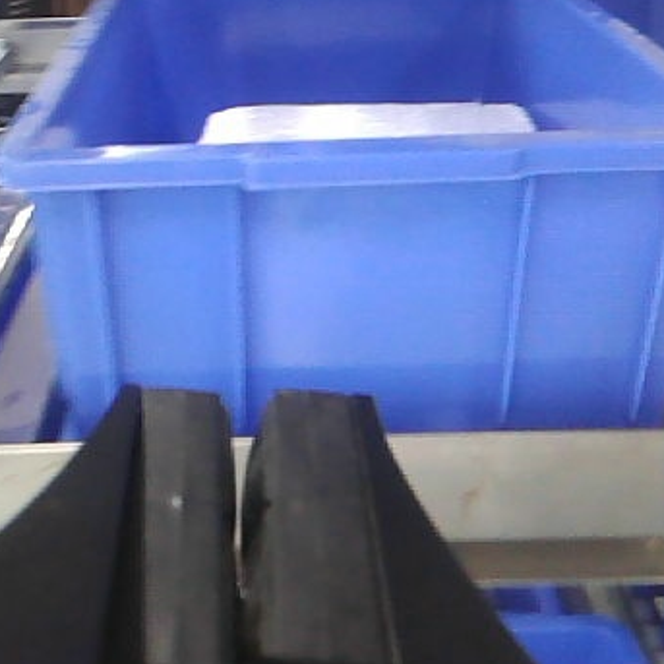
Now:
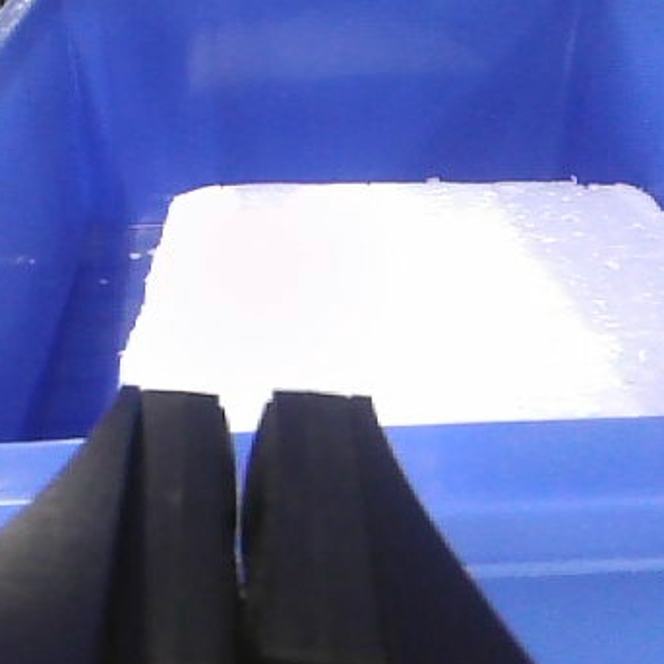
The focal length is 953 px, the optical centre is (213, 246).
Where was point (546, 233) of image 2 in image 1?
[453, 128]
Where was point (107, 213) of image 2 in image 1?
[167, 137]
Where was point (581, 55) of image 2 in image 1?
[499, 22]
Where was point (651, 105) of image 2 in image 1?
[531, 51]
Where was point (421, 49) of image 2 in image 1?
[388, 19]
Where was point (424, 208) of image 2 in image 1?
[379, 116]
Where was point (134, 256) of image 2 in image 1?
hidden
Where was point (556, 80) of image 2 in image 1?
[483, 40]
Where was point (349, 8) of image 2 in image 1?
out of view
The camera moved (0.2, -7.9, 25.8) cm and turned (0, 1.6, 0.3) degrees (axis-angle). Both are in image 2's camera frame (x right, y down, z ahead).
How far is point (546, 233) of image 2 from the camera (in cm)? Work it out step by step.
Match in image 1: (453, 128)
Lens distortion: small
Without the rotation = (453, 128) rotated by (0, -1.6, -0.3) degrees = (424, 128)
Parallax in x = 424 - 546 = -122 px
Pixels from centre = 424 - 213 = 211 px
Depth = (focal length × move right - pixels from centre × move ahead) / parallax = (953 × 0.2 - 211 × 25.8) / (-122) = (190.6 - 5443.8) / (-122) = -5253.2 / (-122) = 43.1 cm
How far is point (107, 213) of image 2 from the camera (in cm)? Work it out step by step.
Match in image 1: (167, 137)
Lens distortion: small
Without the rotation = (167, 137) rotated by (0, -1.6, -0.3) degrees = (140, 137)
Parallax in y = 137 - 213 = -76 px
Pixels from centre = 137 - 246 = -109 px
Depth = (focal length × move down - pixels from centre × move ahead) / parallax = (953 × (-7.9) - (-109) × 25.8) / (-76) = (-7528.7 - (-2812.2)) / (-76) = -4716.5 / (-76) = 62.1 cm
